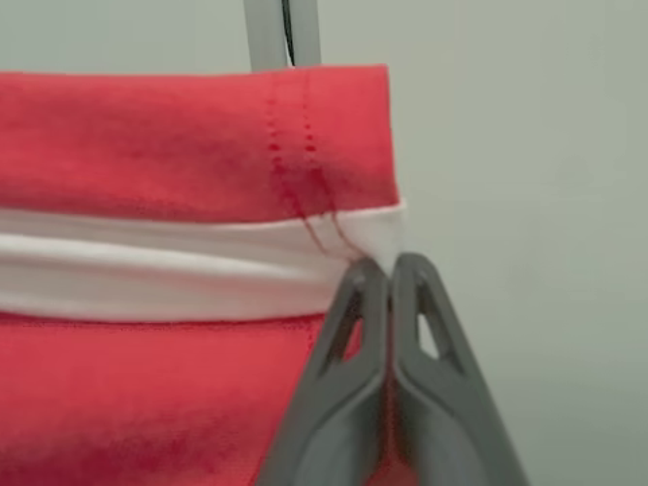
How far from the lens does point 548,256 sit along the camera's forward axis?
29.21 inches

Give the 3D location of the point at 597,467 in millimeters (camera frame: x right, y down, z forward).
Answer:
(352, 290, 843)

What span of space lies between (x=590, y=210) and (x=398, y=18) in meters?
0.293

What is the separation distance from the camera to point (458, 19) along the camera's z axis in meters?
0.661

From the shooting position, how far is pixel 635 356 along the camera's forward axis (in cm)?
76.7

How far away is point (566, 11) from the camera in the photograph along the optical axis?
634 millimetres

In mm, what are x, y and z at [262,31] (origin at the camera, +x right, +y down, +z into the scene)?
(-65, -225, 711)

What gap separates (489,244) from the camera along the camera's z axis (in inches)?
29.65

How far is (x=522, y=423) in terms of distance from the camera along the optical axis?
83.9cm

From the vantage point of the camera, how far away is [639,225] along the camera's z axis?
70.3cm

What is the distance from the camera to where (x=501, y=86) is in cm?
67.9

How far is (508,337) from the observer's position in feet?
2.613

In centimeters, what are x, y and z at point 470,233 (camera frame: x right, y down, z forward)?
(16.8, -1.0, 75.3)
